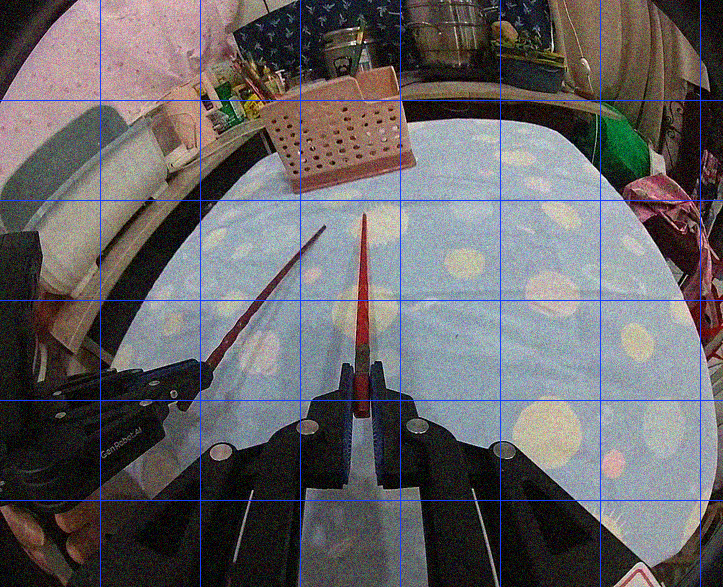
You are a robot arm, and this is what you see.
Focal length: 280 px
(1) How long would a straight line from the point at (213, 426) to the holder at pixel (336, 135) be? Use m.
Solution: ~0.355 metres.
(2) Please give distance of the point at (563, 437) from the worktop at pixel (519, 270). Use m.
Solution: ~0.136 metres.
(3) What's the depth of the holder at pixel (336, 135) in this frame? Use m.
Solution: ~0.317 metres.
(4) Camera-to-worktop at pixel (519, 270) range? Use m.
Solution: ~0.205 metres.
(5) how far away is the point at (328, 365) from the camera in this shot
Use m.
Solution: ~0.201 metres.
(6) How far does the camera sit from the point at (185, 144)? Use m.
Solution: ~0.602 metres.
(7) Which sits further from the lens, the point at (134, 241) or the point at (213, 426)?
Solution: The point at (134, 241).
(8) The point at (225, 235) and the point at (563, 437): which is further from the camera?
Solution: The point at (225, 235).
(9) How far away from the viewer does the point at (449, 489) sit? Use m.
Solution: ~0.050 metres.
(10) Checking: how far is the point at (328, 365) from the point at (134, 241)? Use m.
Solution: ~0.407 metres.
